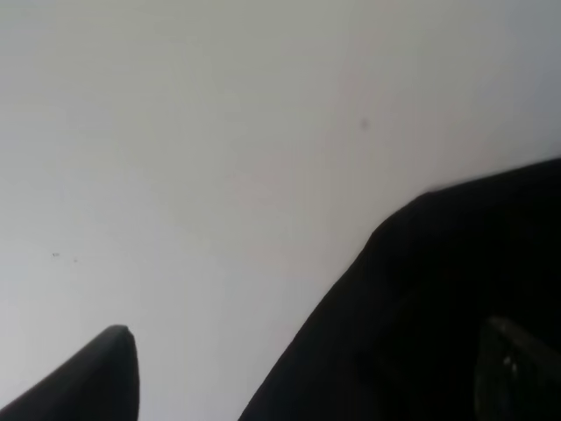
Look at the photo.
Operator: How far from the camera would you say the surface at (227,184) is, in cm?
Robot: The surface at (227,184) has a depth from the camera of 25.2 centimetres.
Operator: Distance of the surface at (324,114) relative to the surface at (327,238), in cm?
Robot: Taking depth into account, the surface at (327,238) and the surface at (324,114) are 5.8 centimetres apart.
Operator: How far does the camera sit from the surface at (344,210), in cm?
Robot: The surface at (344,210) lies at roughly 25.0 centimetres from the camera.
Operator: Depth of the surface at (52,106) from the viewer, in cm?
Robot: Seen from the camera, the surface at (52,106) lies at a depth of 25.0 centimetres.
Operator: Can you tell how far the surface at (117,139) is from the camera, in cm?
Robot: In this image, the depth of the surface at (117,139) is roughly 25.1 centimetres.
